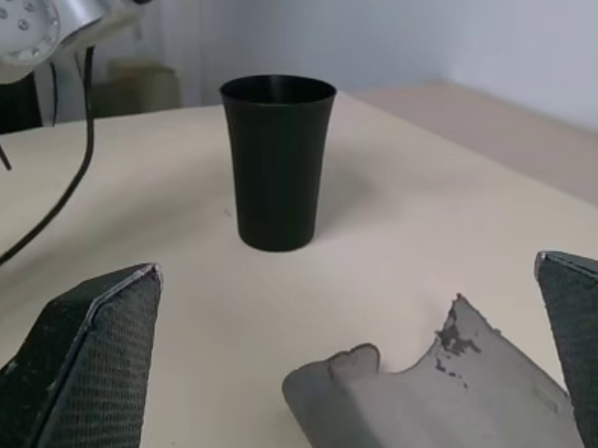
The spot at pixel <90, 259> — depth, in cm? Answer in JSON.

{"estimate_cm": 41.6}

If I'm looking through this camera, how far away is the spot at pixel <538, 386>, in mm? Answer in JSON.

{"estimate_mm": 275}

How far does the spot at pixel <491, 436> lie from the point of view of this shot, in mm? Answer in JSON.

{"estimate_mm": 286}

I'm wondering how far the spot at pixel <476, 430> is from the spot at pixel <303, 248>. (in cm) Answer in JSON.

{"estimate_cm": 19.4}

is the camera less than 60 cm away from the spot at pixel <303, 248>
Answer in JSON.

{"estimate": true}

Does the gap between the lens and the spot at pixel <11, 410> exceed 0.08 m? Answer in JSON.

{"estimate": false}

